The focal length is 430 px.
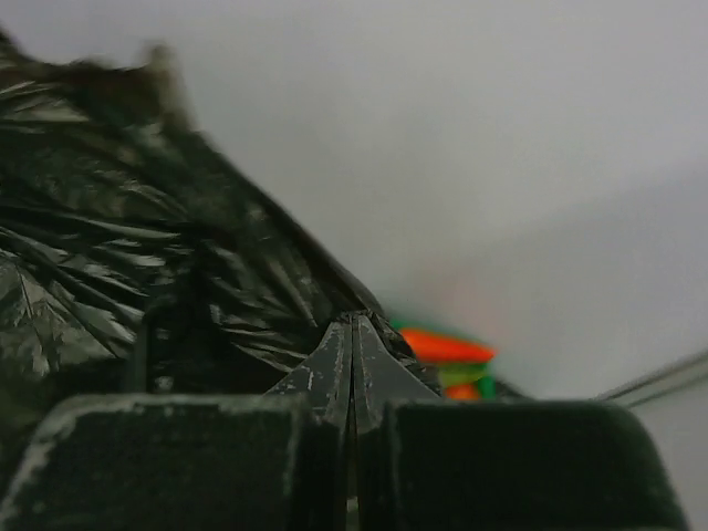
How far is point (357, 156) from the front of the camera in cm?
58.3

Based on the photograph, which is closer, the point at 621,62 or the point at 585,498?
the point at 585,498

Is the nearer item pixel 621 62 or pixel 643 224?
pixel 621 62

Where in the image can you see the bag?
(123,254)

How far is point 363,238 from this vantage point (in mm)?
687

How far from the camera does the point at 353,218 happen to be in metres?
0.666

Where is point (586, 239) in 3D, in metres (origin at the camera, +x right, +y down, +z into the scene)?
(0.285, -0.038, 0.538)

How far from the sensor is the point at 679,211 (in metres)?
0.472

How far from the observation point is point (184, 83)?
1.990ft

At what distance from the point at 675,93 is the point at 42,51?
85.1 cm

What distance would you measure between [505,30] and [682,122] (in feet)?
0.637

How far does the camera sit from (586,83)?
1.396 feet

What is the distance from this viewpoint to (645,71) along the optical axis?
40.2 cm

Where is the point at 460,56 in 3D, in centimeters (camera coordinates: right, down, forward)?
(10.7, -22.4, 45.1)

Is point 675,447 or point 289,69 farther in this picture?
point 289,69

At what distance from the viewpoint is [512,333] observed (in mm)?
707

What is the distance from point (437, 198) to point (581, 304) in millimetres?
257

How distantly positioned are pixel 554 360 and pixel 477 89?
0.465m
